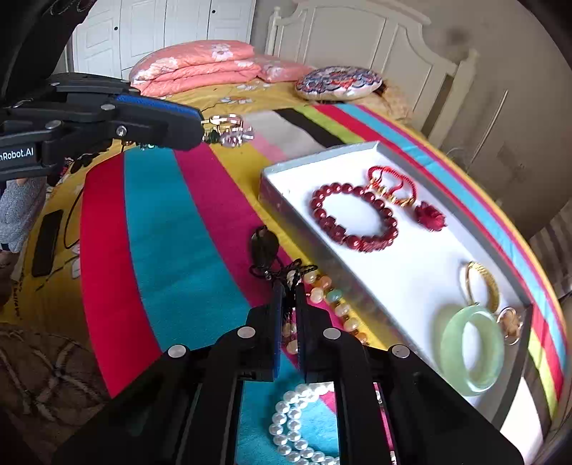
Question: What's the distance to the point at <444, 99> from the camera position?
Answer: 66.2 cm

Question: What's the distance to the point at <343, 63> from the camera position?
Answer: 97.2 cm

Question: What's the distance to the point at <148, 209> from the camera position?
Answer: 16.7 cm

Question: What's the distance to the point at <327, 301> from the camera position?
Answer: 13.8 cm

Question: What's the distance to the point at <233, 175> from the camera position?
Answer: 20.7 cm

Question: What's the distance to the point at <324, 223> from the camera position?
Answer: 16.8 cm

